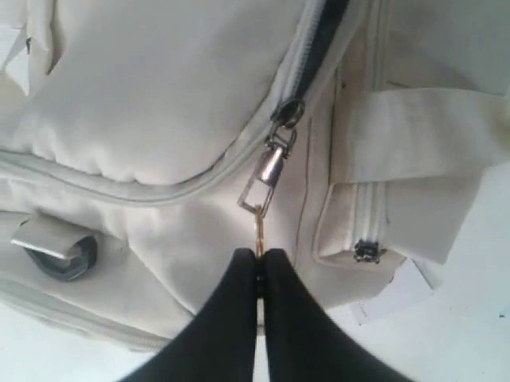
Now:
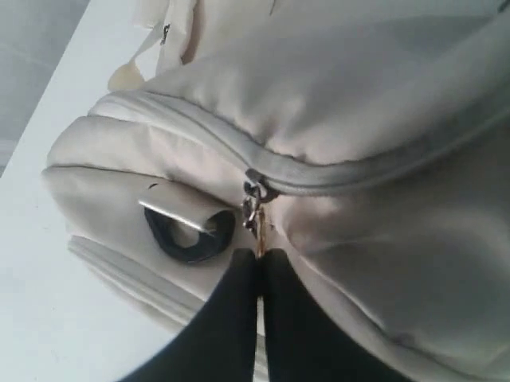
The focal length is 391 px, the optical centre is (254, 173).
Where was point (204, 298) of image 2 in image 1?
[82, 307]
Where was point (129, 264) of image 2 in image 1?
[19, 288]
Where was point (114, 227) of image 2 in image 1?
[0, 258]
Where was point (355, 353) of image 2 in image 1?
on the gripper
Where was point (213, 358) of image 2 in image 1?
on the gripper
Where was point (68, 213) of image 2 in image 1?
out of view
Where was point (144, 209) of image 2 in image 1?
[23, 241]
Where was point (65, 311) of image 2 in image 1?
out of view
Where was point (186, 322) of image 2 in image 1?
[74, 326]
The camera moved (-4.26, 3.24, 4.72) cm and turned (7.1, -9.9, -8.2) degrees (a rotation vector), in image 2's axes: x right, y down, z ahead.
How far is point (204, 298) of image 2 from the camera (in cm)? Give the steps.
In image 1: (82, 307)
Lens distortion: small
Corrected for the turn = (82, 307) rotated by (-7.1, 9.9, 8.2) degrees = (132, 332)
Parallax in x = 132 - 204 = -72 px
Pixels from centre = 132 - 254 = -122 px
Depth = (focal length · move right - pixels from centre · move ahead) / parallax = (391 · (-4.26) - (-122) · 4.72) / (-72) = (-1665.66 - (-575.84)) / (-72) = -1089.82 / (-72) = 15.1 cm
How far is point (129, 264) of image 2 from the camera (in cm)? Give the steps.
In image 1: (19, 288)
Lens distortion: small
Corrected for the turn = (19, 288) rotated by (-7.1, 9.9, 8.2) degrees = (80, 301)
Parallax in x = 80 - 129 = -49 px
Pixels from centre = 80 - 254 = -174 px
Depth = (focal length · move right - pixels from centre · move ahead) / parallax = (391 · (-4.26) - (-174) · 4.72) / (-49) = (-1665.66 - (-821.28)) / (-49) = -844.38 / (-49) = 17.2 cm
